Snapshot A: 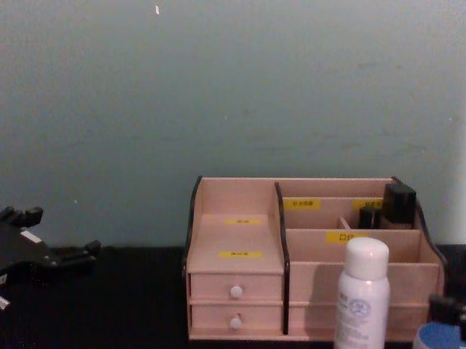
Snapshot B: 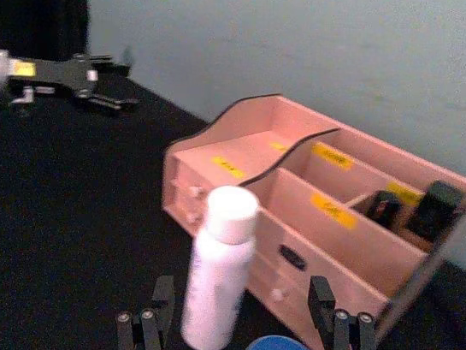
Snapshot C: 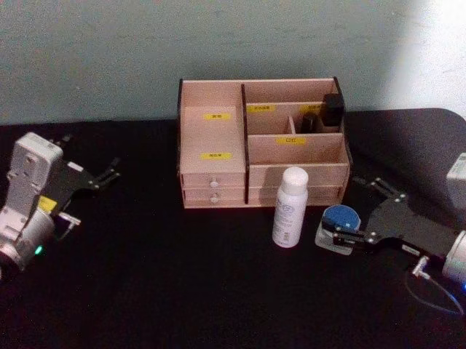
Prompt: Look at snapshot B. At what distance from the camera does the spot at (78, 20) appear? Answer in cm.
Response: 94.4 cm

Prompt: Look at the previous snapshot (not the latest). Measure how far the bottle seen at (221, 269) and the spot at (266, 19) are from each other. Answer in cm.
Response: 46.2 cm

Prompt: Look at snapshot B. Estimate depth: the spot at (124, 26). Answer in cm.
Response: 84.5 cm

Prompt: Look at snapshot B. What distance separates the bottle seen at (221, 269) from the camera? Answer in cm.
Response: 22.6 cm

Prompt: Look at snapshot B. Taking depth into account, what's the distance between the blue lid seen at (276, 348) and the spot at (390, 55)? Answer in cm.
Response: 38.5 cm

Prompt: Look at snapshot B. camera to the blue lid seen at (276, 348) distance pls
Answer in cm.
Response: 23.6 cm

